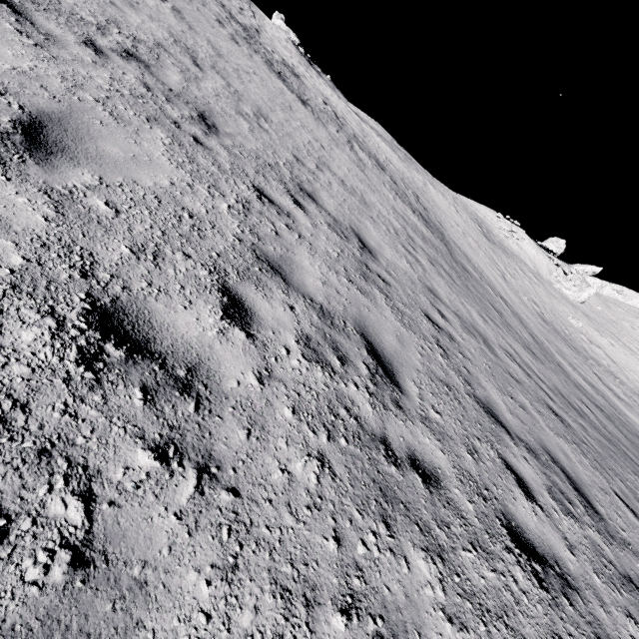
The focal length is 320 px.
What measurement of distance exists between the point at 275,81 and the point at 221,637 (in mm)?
17917

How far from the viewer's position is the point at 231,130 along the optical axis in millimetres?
6992

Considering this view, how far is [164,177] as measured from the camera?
3.84 metres

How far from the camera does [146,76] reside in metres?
5.98

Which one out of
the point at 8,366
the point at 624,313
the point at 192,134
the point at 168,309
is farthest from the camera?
the point at 624,313

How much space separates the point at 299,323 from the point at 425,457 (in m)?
1.86

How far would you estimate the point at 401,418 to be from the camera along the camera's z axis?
3396 mm

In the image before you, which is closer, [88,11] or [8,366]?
[8,366]

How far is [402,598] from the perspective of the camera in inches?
78.1

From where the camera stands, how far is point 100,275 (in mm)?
2307

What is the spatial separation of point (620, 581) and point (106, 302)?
20.6 ft

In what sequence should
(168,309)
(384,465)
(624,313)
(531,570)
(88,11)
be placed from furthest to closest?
(624,313)
(88,11)
(531,570)
(384,465)
(168,309)

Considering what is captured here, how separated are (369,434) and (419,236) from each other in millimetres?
11951

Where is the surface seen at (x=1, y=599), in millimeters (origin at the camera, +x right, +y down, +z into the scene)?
(-1086, 956, 1091)

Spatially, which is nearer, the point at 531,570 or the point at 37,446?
the point at 37,446

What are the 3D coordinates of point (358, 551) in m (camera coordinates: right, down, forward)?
(0.25, 1.47, 2.03)

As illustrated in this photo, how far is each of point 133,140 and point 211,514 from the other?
172 inches

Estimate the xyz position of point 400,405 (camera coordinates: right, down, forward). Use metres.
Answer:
(0.91, 0.96, 3.56)

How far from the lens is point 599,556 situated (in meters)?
3.97

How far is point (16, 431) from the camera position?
55.9 inches

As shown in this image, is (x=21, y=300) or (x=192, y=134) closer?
(x=21, y=300)

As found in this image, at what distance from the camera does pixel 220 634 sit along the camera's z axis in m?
1.36

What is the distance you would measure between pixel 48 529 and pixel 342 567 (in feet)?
4.94
